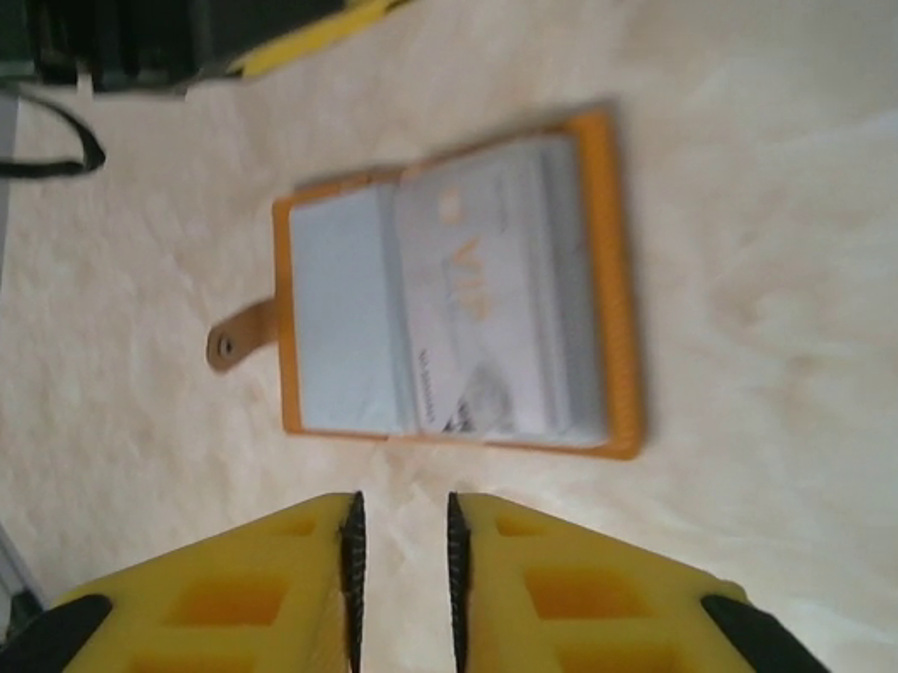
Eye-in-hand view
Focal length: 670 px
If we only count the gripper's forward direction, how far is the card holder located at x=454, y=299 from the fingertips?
12.9 centimeters
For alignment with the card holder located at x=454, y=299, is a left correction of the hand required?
no
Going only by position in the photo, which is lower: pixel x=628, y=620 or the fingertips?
pixel x=628, y=620
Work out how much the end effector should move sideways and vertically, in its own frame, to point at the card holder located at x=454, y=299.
right 1.7 centimeters, down 3.3 centimeters
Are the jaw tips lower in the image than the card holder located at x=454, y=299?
yes
